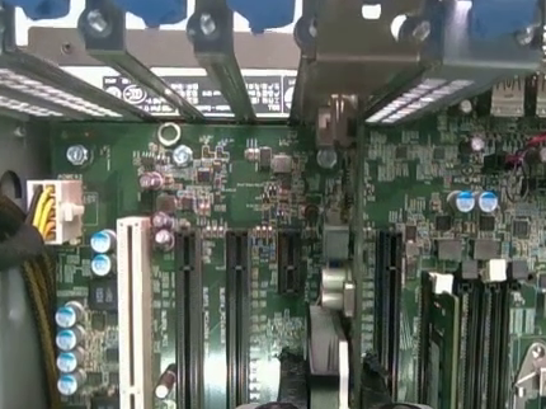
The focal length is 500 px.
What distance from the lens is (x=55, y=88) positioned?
0.13 meters

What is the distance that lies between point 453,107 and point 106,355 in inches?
6.91

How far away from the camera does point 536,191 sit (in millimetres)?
203

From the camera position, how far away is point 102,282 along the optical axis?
204 millimetres

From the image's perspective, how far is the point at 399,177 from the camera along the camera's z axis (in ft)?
0.67

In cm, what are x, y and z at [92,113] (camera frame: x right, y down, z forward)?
(-6.5, -3.2, 18.4)

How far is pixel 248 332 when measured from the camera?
0.21 meters

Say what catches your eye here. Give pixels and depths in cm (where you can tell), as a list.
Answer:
- thin green circuit card (332,344)
- green motherboard (282,200): 20.6 cm

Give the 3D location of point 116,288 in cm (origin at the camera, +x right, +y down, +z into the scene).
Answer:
(-6.3, 3.4, 20.4)

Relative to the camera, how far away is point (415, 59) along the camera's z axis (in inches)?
3.92

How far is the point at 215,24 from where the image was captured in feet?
0.31

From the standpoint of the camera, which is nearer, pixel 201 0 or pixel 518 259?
pixel 201 0

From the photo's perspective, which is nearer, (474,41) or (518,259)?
(474,41)

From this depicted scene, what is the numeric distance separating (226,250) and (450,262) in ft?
0.31

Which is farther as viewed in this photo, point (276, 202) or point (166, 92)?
point (276, 202)

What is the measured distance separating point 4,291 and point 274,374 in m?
0.11

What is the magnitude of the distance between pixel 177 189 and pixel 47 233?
50mm

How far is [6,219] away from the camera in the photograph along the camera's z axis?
0.542 feet
